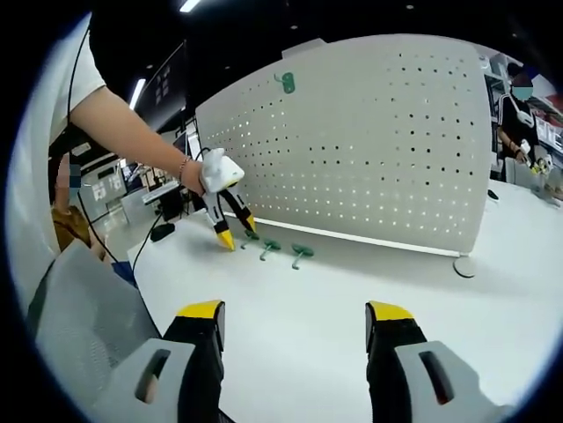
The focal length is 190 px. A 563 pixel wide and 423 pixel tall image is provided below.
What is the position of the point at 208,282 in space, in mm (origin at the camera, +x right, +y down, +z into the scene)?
(-148, 117, 293)

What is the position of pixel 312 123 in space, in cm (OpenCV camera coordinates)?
(3.7, -16.5, 30.2)

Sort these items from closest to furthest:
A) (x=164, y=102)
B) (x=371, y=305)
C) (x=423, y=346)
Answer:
(x=423, y=346)
(x=371, y=305)
(x=164, y=102)

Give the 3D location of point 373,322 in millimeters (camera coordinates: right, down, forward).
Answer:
(44, 57, 81)

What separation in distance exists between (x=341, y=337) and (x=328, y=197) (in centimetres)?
24.8

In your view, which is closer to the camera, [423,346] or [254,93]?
[423,346]

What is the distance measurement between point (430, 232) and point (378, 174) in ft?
0.454

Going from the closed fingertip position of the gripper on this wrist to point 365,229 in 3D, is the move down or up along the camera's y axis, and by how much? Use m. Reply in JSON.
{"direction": "up", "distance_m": 0.031}

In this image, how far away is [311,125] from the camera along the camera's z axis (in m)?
0.304

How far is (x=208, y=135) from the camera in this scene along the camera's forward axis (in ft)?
1.583

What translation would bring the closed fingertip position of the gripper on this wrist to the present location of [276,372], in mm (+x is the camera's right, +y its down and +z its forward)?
(-27, 108, 17)

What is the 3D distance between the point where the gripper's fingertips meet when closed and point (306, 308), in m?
0.118

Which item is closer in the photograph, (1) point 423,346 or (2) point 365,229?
(1) point 423,346

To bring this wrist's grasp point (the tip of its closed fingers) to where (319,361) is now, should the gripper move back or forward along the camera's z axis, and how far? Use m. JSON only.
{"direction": "forward", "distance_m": 0.024}

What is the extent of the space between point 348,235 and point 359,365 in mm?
253

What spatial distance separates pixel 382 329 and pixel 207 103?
23.75 inches

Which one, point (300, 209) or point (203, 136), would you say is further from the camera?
point (203, 136)

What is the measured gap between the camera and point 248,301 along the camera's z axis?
24.7 centimetres

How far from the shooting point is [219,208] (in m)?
0.363

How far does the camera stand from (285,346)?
17.5 centimetres

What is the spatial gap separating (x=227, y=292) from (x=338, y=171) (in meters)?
0.277

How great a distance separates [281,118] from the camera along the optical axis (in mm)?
330

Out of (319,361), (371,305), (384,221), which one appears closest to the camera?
(371,305)

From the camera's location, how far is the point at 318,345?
17.1 cm

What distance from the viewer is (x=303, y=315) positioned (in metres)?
0.216

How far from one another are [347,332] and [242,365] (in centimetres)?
12.7

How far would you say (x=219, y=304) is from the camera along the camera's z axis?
0.096 metres
